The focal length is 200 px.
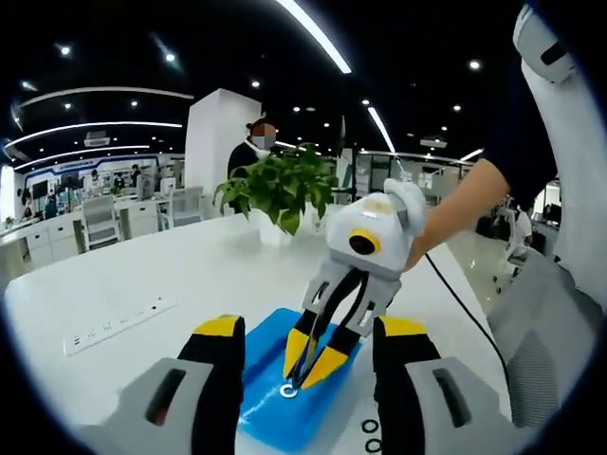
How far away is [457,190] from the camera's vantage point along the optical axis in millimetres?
218

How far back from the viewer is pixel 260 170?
61.9 centimetres

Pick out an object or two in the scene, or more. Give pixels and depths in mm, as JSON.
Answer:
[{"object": "blue container", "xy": [258, 380], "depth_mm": 182}]

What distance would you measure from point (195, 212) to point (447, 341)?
2.752 meters

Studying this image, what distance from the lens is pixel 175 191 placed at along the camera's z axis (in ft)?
6.812

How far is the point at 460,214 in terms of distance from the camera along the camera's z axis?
0.208m

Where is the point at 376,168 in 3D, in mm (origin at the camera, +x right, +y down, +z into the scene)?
(1953, -1715, 5305)

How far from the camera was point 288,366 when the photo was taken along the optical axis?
13.9cm

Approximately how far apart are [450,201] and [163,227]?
111.93 inches

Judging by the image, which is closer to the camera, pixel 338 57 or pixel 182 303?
pixel 182 303

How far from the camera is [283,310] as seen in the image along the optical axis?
10.03 inches

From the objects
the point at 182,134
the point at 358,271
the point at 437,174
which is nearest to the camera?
the point at 358,271

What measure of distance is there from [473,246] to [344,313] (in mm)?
4361

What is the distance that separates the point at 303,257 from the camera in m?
0.578

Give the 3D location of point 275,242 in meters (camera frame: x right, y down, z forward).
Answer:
(-0.107, 0.046, 0.666)

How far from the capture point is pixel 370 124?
14.587 ft

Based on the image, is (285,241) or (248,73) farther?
(248,73)

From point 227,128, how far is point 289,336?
3.486 meters
